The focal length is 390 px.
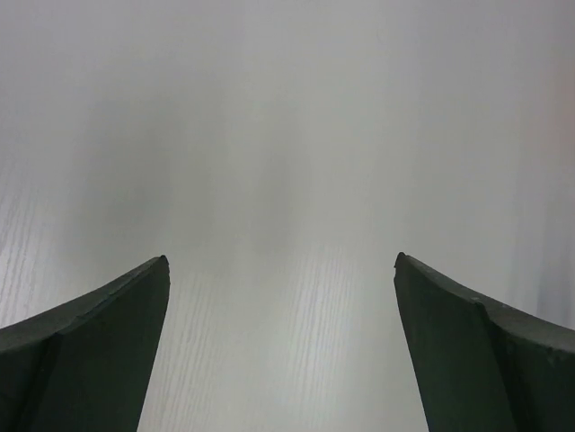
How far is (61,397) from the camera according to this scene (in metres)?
0.076

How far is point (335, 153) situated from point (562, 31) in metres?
0.445

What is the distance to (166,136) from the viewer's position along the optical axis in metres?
0.273

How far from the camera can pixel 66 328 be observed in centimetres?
8.1

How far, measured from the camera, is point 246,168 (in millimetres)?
302

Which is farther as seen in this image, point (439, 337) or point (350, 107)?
point (350, 107)

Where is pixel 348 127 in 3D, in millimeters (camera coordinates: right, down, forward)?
(55, -80, 352)

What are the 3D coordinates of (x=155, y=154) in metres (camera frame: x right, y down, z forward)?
(-0.091, -0.043, 0.270)

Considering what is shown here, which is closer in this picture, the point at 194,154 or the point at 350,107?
the point at 194,154

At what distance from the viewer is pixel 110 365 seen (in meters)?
0.097

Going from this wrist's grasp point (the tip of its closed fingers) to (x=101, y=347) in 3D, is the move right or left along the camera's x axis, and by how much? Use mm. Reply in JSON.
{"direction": "left", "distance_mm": 43}

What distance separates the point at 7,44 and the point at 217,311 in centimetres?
21.5

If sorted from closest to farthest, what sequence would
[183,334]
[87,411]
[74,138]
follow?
[87,411] → [74,138] → [183,334]

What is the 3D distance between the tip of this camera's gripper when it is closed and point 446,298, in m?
0.064

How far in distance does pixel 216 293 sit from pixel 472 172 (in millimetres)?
316

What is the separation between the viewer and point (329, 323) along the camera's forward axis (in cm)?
33.6

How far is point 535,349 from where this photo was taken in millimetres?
66

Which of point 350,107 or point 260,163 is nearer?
point 260,163

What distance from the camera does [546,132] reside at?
0.513m

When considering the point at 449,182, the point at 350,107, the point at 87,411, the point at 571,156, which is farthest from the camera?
the point at 571,156

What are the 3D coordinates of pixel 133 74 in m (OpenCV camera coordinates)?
(-0.105, -0.096, 0.264)

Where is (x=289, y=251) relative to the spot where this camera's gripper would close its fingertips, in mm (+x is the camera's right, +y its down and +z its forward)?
(4, 10, 170)

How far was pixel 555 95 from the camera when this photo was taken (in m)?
0.527

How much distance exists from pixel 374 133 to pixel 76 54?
0.248 metres

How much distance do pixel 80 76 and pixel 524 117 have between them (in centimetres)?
49.6

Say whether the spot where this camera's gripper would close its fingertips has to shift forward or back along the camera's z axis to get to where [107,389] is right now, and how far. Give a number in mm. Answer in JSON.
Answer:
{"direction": "back", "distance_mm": 53}

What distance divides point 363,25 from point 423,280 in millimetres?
316
